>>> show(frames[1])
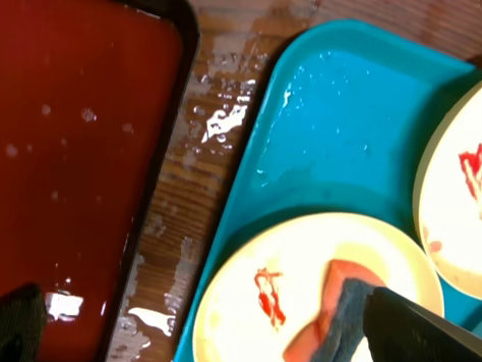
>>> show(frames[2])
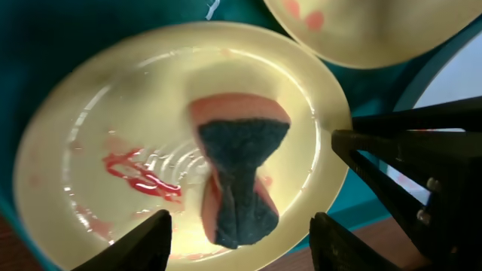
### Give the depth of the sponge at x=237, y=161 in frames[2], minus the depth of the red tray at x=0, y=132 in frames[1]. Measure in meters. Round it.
-0.08 metres

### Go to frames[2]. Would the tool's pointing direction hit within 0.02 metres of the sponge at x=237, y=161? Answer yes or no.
Yes

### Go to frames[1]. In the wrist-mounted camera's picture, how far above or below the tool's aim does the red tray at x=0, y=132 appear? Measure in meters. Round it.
Up 0.01 metres

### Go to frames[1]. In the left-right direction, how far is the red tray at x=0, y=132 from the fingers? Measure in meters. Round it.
Left 0.13 metres

